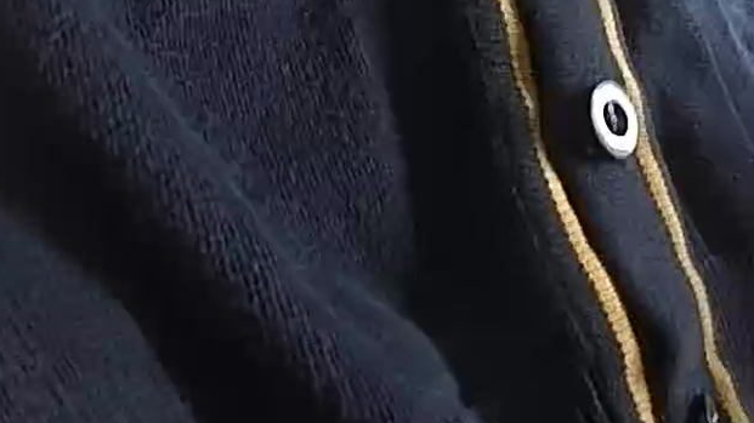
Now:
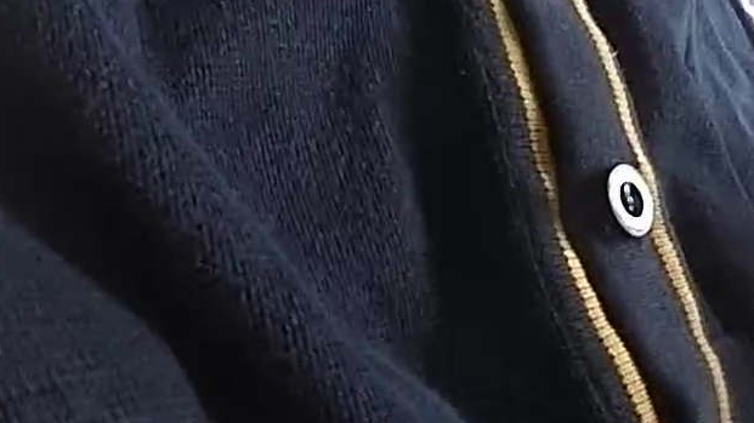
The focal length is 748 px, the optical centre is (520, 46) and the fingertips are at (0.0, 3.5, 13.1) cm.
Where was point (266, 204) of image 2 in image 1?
[238, 133]
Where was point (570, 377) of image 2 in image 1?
[549, 305]
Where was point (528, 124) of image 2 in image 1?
[509, 40]
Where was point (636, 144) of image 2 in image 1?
[621, 60]
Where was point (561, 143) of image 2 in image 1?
[543, 59]
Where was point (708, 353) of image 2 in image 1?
[692, 276]
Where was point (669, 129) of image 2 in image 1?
[656, 41]
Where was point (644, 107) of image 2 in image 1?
[630, 19]
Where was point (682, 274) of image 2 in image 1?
[667, 195]
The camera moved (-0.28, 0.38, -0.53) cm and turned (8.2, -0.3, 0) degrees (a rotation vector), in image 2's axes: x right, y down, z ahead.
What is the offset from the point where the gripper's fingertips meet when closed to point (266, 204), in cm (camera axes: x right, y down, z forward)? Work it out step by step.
Same point in image 1: (238, 133)
Lens distortion: too large to triangulate
Depth ≈ 10.7 cm
Right of the camera ≈ -3.8 cm
Down from the camera ≈ 2.4 cm
Offset = (right, down, depth) - fingertips = (-3.8, 2.4, 10.7) - (0.0, 3.5, 13.1) = (-3.8, -1.1, -2.4) cm
Between the fingers? maybe
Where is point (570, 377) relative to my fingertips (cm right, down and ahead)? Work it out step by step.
Same point in image 1: (549, 305)
Lens distortion: too large to triangulate
Depth ≈ 11.7 cm
Right of the camera ≈ 0.8 cm
Down from the camera ≈ 5.6 cm
Offset = (right, down, depth) - fingertips = (0.8, 5.6, 11.7) - (0.0, 3.5, 13.1) = (0.8, 2.1, -1.4) cm
Between the fingers? maybe
